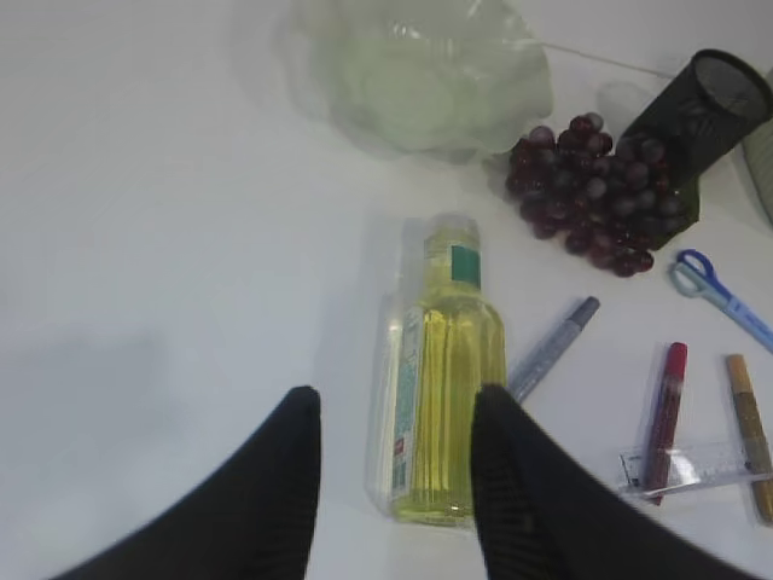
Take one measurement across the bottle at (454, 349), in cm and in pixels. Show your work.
Physical size ≈ 19.9 cm
Edges: (436, 523), (468, 219)
Size in pixels = sqrt((468 - 436)^2 + (523 - 219)^2) = 306 px
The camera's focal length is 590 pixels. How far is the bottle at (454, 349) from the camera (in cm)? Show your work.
Distance from the camera = focal length * physical size / size in pixels = 590 * 19.9 / 306 = 38.4 cm
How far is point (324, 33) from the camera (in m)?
0.488
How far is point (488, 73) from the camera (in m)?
0.550
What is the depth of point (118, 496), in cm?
32.4
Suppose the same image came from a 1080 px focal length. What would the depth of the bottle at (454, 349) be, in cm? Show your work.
Distance from the camera = focal length * physical size / size in pixels = 1080 * 19.9 / 306 = 70.2 cm
